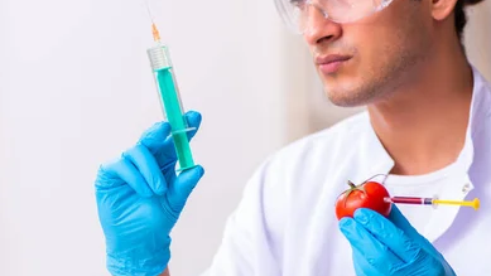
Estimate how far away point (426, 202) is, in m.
1.316
